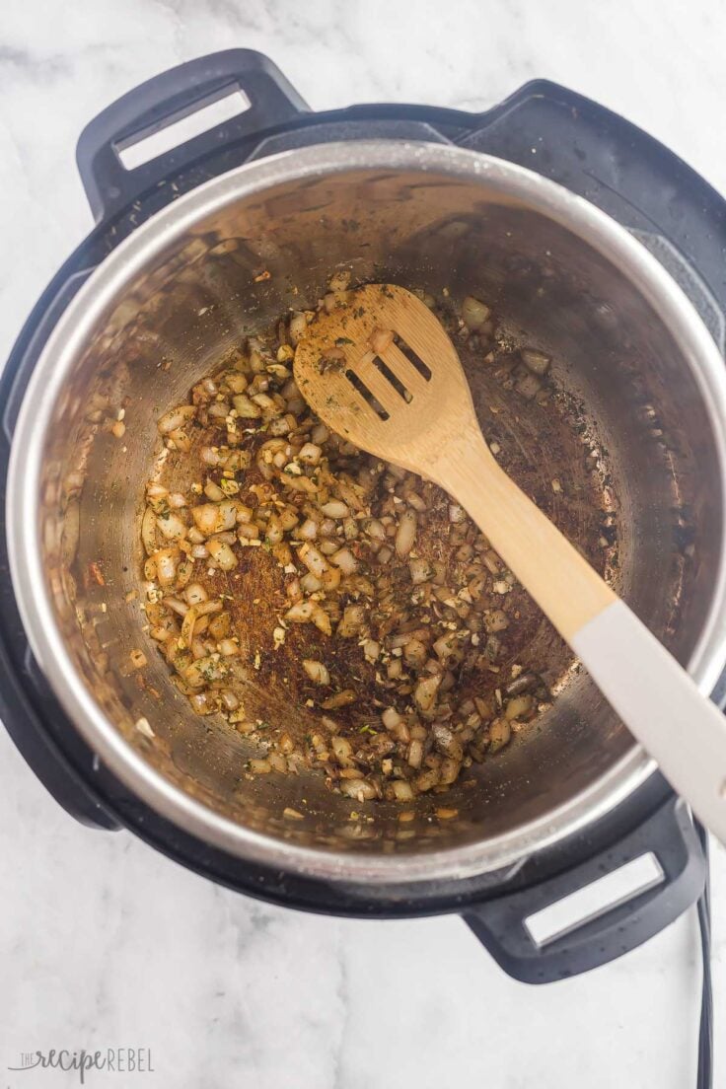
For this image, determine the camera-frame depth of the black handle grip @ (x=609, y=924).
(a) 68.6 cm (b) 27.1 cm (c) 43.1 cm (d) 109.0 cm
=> c
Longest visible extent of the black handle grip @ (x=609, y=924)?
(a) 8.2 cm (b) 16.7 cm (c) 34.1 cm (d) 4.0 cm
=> a
